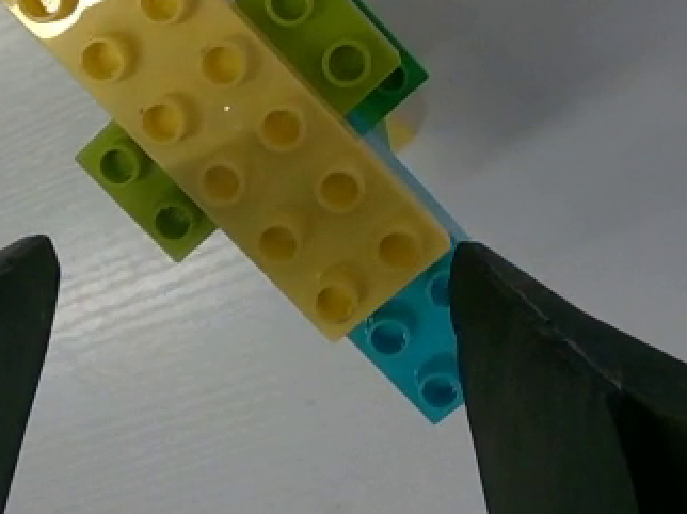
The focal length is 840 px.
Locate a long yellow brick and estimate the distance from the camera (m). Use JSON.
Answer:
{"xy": [220, 129], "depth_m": 0.158}

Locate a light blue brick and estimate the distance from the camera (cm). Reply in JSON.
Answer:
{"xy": [412, 335], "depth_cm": 18.1}

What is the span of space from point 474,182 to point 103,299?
0.417 feet

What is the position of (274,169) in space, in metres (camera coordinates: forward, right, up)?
(0.160, -0.013, 0.017)

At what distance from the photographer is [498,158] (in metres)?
0.261

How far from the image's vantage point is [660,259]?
0.274 meters

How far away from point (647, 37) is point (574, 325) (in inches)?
6.70

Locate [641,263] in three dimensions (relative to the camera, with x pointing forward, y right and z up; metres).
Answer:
(0.274, 0.094, -0.001)

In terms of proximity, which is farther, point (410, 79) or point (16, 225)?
point (16, 225)

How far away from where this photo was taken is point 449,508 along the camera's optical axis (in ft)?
1.009

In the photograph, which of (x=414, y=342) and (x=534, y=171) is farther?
(x=534, y=171)

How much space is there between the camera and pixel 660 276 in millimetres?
276

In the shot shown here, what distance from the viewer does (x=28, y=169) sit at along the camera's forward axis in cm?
26.0

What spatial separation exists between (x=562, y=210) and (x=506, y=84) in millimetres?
44

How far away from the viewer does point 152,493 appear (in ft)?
1.001

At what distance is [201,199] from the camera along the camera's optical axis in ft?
0.534

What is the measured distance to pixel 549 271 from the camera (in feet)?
0.902

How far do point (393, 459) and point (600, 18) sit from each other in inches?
6.34

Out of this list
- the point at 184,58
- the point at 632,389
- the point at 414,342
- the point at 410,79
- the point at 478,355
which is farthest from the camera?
the point at 410,79
